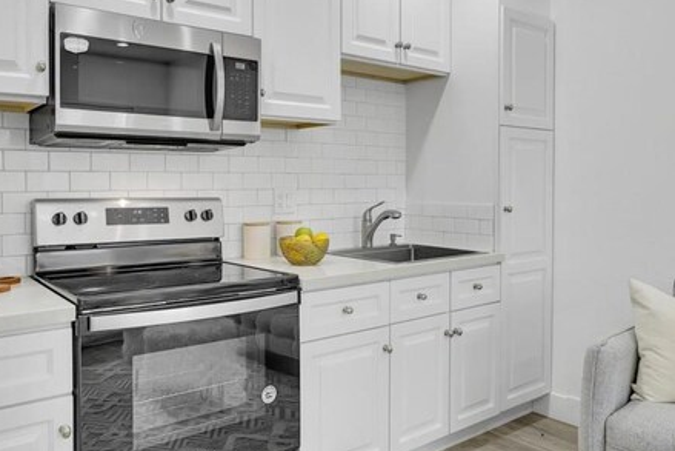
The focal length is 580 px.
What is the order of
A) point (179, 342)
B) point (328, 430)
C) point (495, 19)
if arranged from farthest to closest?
point (495, 19), point (328, 430), point (179, 342)

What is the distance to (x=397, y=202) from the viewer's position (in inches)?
130

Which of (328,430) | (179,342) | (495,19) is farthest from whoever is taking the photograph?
(495,19)

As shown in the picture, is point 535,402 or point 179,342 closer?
point 179,342

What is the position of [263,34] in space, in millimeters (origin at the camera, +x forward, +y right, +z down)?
(2267, -297, -765)

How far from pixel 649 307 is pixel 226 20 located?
74.6 inches

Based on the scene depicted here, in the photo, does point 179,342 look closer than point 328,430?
Yes

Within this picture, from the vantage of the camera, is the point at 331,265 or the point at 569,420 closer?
the point at 331,265

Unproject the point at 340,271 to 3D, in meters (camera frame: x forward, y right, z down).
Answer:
(2.29, 0.01, 0.18)

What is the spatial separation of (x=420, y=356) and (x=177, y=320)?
47.9 inches

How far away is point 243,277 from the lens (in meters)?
2.03

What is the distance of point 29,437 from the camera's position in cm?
150

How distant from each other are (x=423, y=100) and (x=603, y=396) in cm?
174

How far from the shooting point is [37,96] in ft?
5.68

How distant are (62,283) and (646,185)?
2607mm

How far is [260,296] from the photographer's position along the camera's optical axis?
1.97 m

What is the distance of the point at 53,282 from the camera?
6.24 ft

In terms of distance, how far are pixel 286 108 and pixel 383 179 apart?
0.99m

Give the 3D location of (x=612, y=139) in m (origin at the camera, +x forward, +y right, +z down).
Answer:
(2.98, 1.35, -0.43)

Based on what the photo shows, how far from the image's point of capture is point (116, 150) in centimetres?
221

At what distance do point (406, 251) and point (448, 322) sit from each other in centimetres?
61

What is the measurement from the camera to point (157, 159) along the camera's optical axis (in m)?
2.33

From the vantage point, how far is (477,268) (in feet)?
9.29
